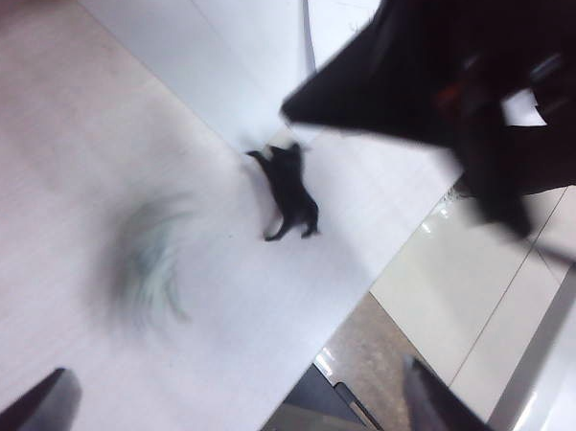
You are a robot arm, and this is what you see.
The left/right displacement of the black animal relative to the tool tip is 11 millimeters to the right.
